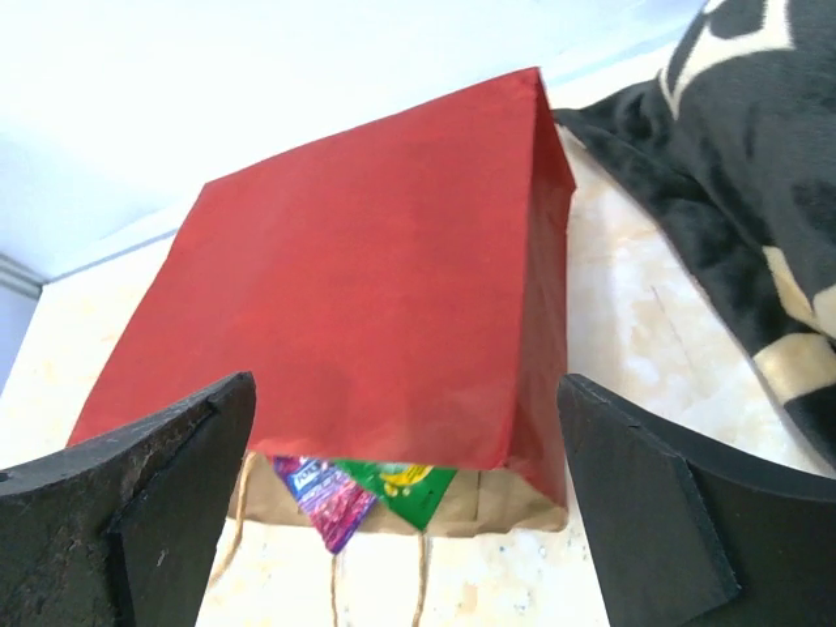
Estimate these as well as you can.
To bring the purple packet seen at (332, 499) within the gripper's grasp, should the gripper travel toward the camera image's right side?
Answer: no
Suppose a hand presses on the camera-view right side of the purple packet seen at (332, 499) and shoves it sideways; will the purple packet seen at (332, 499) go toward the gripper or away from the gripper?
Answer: away from the gripper
